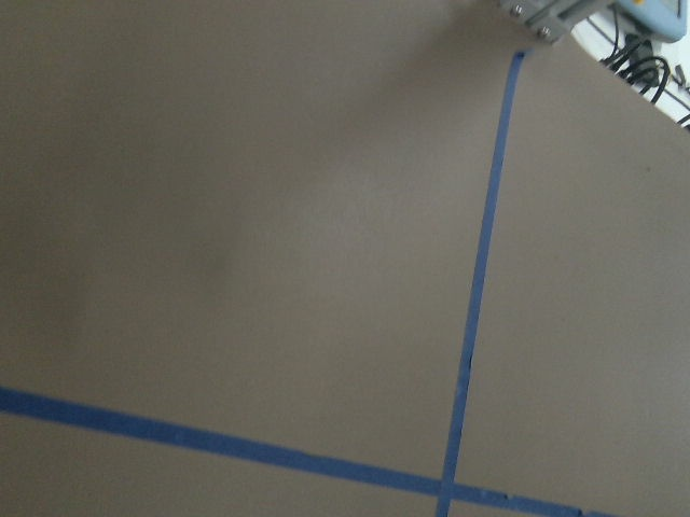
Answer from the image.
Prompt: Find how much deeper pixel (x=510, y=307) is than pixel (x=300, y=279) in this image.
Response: 7.6 centimetres

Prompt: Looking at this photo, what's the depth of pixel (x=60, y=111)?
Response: 23.8 centimetres

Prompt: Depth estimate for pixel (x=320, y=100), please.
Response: 31.0 centimetres

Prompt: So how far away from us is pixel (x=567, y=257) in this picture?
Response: 39.6 centimetres

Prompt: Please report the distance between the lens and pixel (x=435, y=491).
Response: 30.0 centimetres

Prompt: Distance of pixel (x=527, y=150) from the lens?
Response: 39.5 centimetres

